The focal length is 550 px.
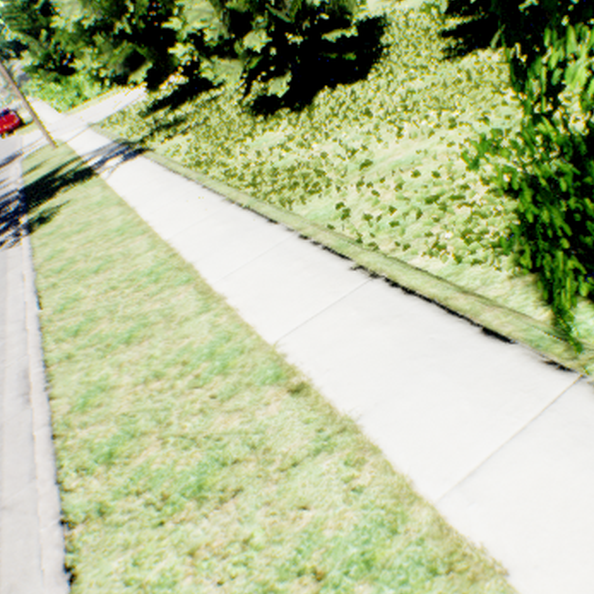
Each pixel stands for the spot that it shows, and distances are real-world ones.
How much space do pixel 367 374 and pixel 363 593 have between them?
1584mm

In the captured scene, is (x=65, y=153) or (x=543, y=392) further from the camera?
(x=65, y=153)

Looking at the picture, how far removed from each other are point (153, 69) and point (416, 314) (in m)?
17.6

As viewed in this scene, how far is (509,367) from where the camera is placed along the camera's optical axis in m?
3.40

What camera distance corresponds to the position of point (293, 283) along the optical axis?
5.52 metres

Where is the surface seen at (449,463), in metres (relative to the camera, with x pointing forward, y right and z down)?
(3.01, 0.87, 0.94)

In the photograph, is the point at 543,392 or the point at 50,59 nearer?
the point at 543,392

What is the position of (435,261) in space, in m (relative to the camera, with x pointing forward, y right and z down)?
(4.96, 1.30, -0.33)

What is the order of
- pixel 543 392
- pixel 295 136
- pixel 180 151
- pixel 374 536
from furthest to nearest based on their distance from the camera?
pixel 180 151 > pixel 295 136 > pixel 543 392 > pixel 374 536

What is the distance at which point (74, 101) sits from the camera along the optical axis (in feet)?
134

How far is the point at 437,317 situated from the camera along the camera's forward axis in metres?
4.12

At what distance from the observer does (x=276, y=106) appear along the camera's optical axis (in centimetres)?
1354

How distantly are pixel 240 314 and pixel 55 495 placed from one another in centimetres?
216

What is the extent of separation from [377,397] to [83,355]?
371 centimetres

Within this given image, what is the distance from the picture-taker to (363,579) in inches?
105

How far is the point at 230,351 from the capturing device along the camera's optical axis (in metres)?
4.92

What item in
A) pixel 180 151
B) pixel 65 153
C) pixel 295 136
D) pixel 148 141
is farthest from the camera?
pixel 65 153

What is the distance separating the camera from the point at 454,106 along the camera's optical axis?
819cm

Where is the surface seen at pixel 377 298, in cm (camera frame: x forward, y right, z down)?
(467, 71, 2)

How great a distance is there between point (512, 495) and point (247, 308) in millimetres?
3309

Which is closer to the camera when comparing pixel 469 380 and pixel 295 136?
pixel 469 380

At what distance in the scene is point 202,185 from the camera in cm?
988

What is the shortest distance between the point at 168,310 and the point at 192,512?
2.98 metres
